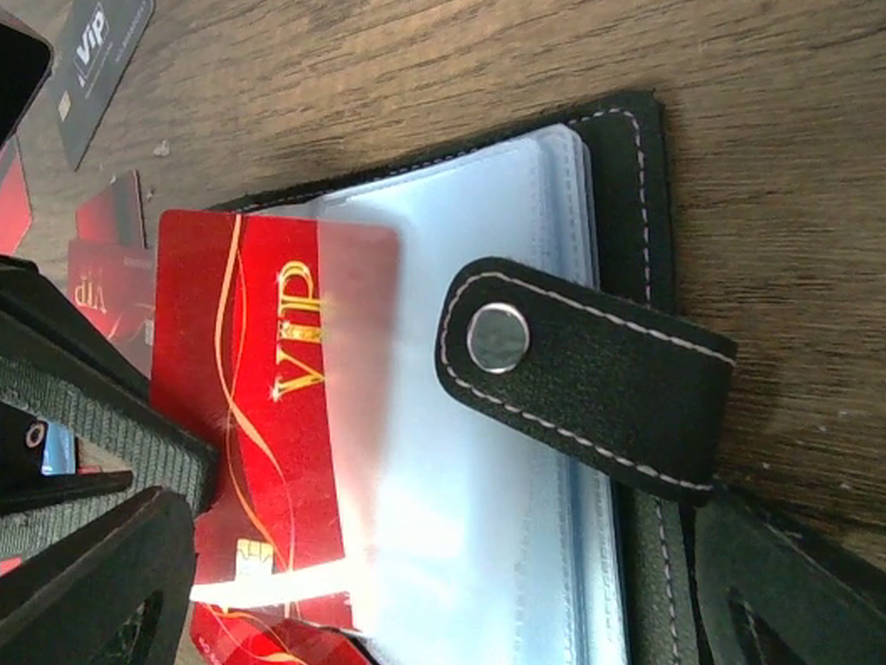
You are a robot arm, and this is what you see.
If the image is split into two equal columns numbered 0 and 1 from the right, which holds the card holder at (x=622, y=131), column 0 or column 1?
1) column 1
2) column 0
2) column 0
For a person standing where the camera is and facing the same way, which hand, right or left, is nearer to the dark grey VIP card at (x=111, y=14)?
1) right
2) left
2) left
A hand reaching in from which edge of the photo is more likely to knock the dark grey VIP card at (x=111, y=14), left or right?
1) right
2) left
2) left
